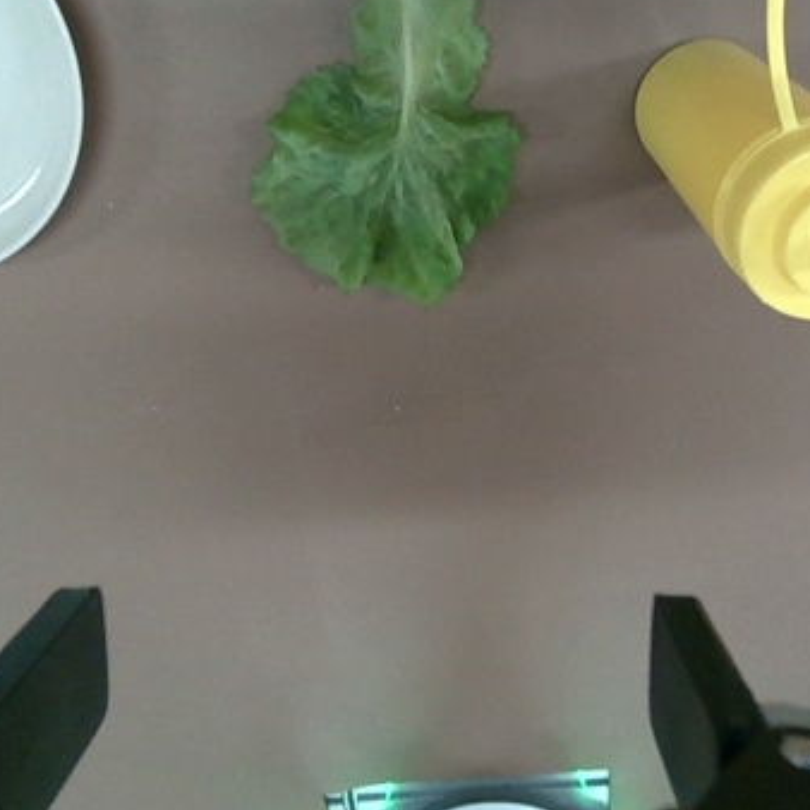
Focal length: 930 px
To reach the yellow squeeze bottle at (792, 192) starting at the green lettuce leaf, which would be the wrong way to move in the image, right or left?

Left.

If you read the photo like a line of Hebrew text, does the yellow squeeze bottle at (792, 192) come after or before the middle?

Before.

A robot must reject the incorrect claim about distance to the camera. Which does it reject: the yellow squeeze bottle at (792, 192) is nearer or the green lettuce leaf is nearer?

The green lettuce leaf is nearer.

